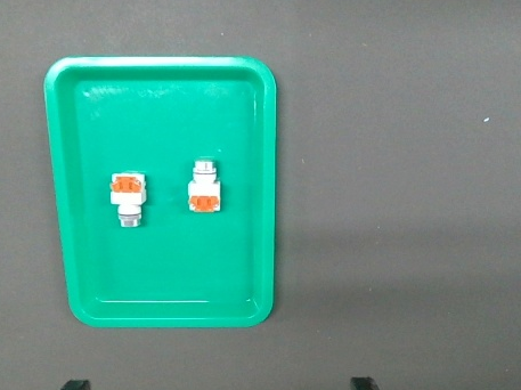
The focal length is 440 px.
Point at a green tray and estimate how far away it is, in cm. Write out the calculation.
Position in the image: (145, 115)
Opposite edges: (160, 57), (160, 326)
Apparent size = 326 - 57 = 269 px
Actual size: about 33.1 cm
Depth = focal length * actual size / apparent size = 440 * 33.1 / 269 = 54.1 cm
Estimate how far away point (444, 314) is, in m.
0.611
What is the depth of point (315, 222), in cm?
57.4
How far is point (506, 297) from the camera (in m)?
0.606
